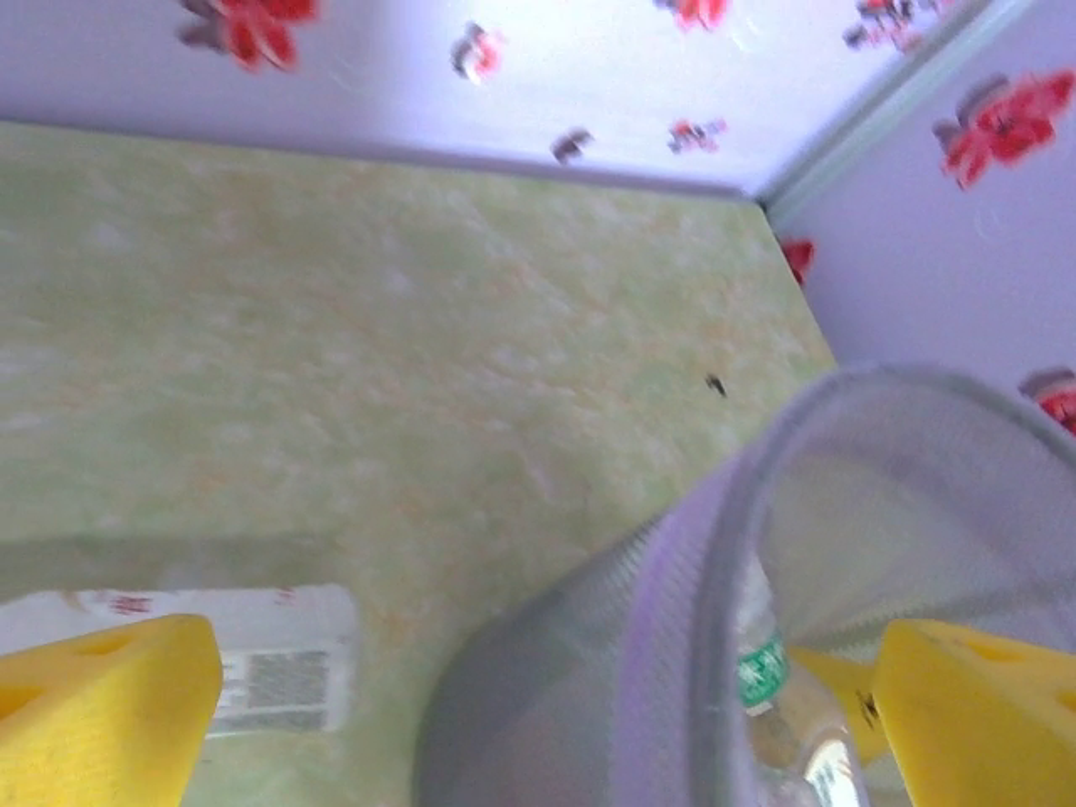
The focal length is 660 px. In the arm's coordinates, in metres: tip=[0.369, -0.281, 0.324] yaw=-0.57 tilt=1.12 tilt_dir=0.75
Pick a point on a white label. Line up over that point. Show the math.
White label: pixel (831, 777)
Going straight down, the gripper lands at: (270, 741)
Gap right in the image ≈ 0.172 m
Gap up in the image ≈ -0.014 m
Image right, in the arm's axes = (cos(yaw), sin(yaw)) = (cos(-0.57), sin(-0.57)) = (0.842, -0.540)
Image up, in the arm's axes = (-sin(yaw), cos(yaw)) = (0.540, 0.842)
Move = gap right × image right + gap up × image up = 0.172 × (0.842, -0.540) + (-0.014) × (0.540, 0.842) = (0.137, -0.105) m
Goal = tip + move = (0.369, -0.281) + (0.137, -0.105) = (0.506, -0.386) m
Distance to move = √(0.137² + (-0.105)²) = 0.173 m
Lined up before the move (within 0.02 m)? 0.173 ≥ 0.02, so no
